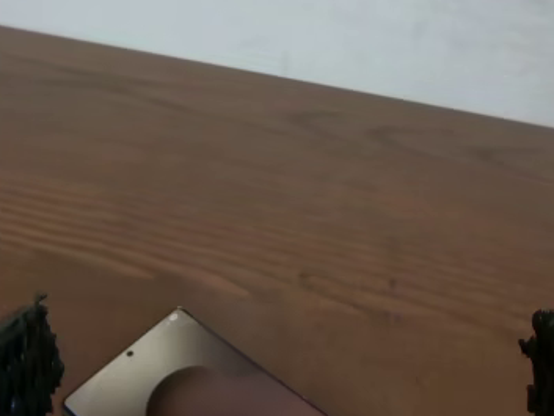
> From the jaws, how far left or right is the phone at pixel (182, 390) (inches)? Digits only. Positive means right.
-2.4
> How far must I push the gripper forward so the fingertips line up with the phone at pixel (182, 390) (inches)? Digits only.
4.1
